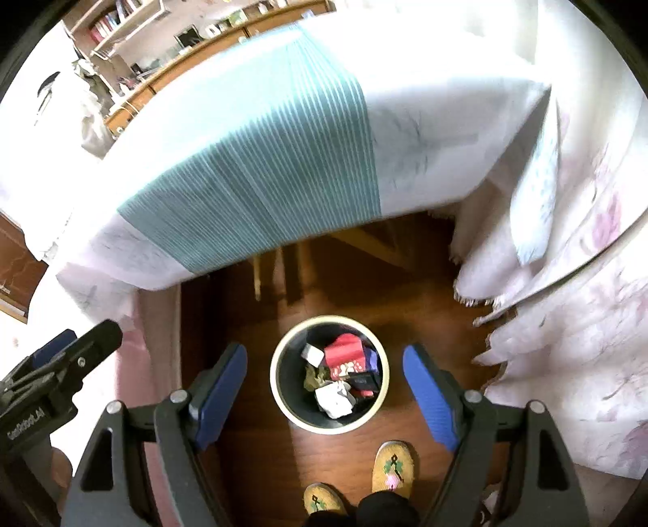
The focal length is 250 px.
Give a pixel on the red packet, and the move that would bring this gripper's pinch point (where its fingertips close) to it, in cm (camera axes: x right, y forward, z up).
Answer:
(343,354), offset (4.0, 41.4, -13.1)

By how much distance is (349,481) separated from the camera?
21.39 inches

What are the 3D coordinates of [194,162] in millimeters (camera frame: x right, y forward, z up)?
(-98, 152, 87)

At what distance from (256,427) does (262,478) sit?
189 millimetres

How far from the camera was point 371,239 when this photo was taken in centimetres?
53.2

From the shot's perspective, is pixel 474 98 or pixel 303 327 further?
pixel 303 327

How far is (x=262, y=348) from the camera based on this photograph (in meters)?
0.780

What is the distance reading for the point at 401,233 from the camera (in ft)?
2.610

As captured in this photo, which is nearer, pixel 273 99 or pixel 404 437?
pixel 273 99

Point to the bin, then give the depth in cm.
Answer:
(280, 397), 45.9 cm

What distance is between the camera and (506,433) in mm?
62

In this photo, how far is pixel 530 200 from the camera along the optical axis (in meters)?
0.199

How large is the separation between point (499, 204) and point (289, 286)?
68.4 centimetres

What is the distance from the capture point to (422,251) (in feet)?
2.454

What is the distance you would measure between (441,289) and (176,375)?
76.3 centimetres

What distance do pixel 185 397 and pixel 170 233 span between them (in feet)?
0.618

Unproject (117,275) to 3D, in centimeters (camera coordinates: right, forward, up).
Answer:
(-27.5, 24.2, 0.6)

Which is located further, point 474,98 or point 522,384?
point 522,384

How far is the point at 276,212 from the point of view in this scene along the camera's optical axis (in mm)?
215
